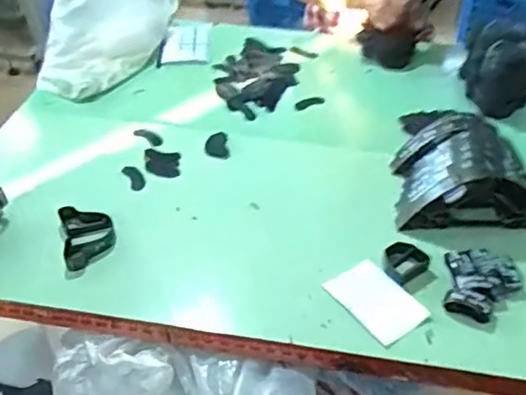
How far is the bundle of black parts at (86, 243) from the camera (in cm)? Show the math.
Edges: (73, 207), (73, 273)
Physical size ~ 11.7 cm
Apparent size = 273 - 207 = 66 px
Focal length ~ 580 px
Depth = focal length * physical size / apparent size = 580 * 11.7 / 66 = 102.8 cm
